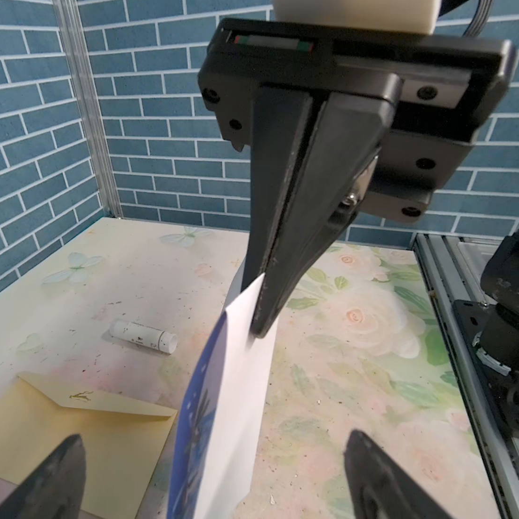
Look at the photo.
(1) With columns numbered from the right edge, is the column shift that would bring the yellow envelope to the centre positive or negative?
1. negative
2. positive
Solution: 1
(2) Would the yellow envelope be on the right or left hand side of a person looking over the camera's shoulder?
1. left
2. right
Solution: 1
